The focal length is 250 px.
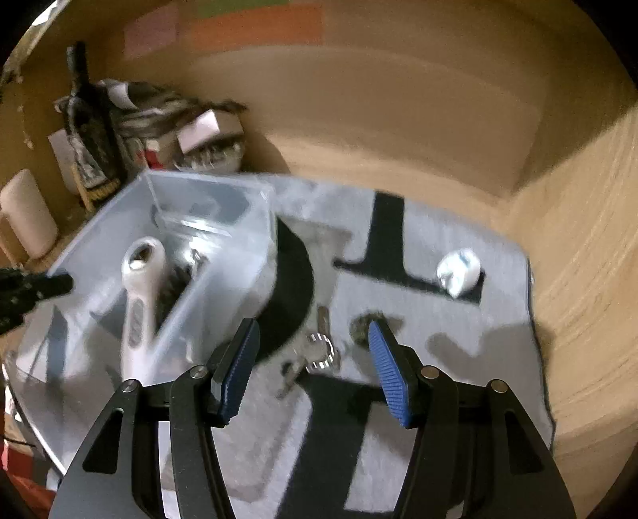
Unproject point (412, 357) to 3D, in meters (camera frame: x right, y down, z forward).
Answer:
(0.038, 0.035, 0.083)

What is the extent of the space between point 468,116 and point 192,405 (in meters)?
0.38

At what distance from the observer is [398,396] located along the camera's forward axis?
71 millimetres

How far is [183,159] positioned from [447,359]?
1.306ft

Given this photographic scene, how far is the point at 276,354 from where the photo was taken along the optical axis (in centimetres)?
17.7

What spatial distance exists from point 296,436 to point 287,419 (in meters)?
0.01

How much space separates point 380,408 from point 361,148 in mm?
315

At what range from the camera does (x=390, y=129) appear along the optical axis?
11.16 inches

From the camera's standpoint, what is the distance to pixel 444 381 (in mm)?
67

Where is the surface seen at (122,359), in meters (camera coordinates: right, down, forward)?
(-0.147, 0.074, 0.138)

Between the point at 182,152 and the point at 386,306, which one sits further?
the point at 182,152

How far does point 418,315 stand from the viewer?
0.668ft

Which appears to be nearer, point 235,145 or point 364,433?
point 364,433

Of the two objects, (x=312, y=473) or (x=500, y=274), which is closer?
(x=312, y=473)

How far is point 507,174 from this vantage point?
257mm

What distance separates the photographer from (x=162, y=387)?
6.9cm

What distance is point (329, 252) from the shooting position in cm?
24.7
